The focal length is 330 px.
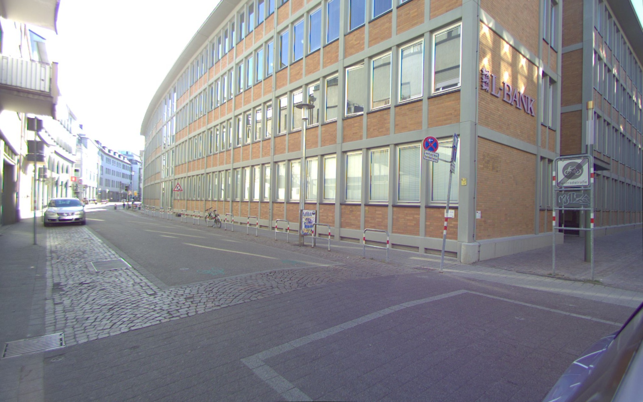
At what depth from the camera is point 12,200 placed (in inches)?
690

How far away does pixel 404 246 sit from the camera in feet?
35.4

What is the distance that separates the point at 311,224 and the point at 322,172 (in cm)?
303

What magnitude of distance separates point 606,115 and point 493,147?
47.7 feet

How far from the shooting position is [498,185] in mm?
10303

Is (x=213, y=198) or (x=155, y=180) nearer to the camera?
(x=213, y=198)

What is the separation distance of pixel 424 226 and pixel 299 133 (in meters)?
7.58

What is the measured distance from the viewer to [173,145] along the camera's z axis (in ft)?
112

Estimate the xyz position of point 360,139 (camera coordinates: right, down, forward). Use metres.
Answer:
(1.61, -2.03, 12.25)

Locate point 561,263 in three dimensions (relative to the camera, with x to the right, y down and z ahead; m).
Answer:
(6.38, 1.67, 8.68)

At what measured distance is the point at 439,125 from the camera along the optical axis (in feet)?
32.3

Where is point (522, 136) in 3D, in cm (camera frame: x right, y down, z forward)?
(711, -201, 1149)

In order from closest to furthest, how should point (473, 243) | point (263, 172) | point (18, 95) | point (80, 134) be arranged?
1. point (473, 243)
2. point (18, 95)
3. point (263, 172)
4. point (80, 134)

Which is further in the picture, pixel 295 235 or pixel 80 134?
pixel 80 134

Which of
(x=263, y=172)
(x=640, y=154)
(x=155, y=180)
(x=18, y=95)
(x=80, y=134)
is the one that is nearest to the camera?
(x=18, y=95)

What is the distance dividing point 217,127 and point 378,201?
16334 mm

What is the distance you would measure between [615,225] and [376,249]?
17.9m

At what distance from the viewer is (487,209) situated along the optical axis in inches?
386

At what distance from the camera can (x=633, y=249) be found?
1220 cm

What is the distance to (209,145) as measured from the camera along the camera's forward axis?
2505cm

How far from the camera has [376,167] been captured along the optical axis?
11.9 metres

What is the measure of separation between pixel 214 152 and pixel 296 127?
34.9ft

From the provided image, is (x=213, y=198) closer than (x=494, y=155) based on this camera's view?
No
